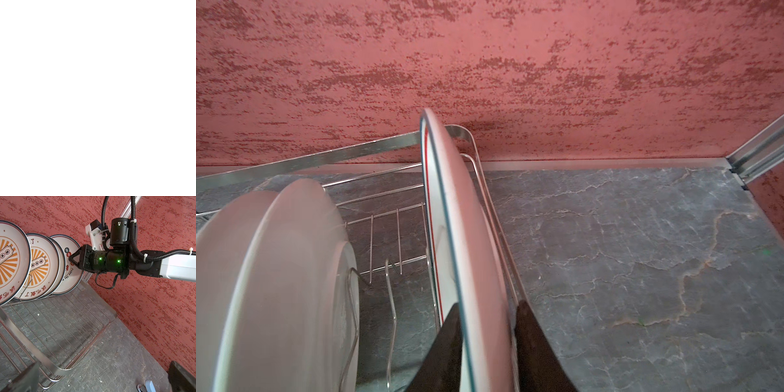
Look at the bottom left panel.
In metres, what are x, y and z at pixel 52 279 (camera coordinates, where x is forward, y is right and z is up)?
(0.359, -0.123, 0.036)

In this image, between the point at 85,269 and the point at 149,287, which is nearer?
the point at 85,269

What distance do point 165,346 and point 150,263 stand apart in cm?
53.9

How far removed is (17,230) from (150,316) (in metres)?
0.678

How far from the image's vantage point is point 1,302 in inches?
10.39

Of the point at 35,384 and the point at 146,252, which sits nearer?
the point at 35,384

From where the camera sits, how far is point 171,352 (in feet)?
2.138

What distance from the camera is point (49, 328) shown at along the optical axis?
14.96 inches

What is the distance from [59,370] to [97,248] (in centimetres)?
32.8

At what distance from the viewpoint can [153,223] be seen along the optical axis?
28.64 inches

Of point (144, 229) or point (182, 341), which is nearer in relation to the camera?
point (182, 341)

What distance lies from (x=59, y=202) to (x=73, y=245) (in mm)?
213

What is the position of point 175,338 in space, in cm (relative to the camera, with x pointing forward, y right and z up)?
(64.5, 39.6, -21.4)

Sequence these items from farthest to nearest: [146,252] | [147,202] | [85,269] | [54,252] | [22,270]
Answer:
1. [147,202]
2. [85,269]
3. [54,252]
4. [146,252]
5. [22,270]

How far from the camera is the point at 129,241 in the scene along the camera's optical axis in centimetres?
33.0

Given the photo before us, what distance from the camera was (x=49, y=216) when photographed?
543mm

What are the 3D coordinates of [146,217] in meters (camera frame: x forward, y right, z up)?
(0.747, 0.286, 0.414)

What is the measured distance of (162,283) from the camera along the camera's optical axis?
0.688m

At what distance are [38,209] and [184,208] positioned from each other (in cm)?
68.6

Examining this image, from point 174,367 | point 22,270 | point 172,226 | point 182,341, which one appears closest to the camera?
point 174,367

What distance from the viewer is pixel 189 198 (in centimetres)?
63.7

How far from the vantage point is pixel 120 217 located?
2.646 feet

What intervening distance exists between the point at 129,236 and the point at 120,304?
52.9 centimetres
